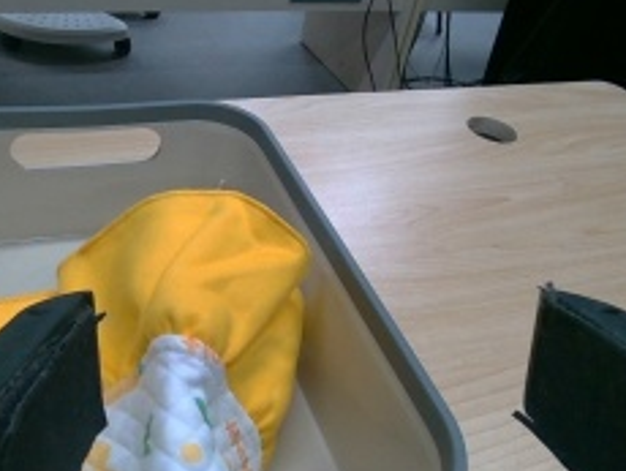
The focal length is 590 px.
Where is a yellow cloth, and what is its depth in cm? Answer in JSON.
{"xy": [191, 270], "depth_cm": 22.6}
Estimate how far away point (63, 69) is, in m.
1.67
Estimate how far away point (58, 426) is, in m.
0.08
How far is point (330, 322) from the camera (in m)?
0.27
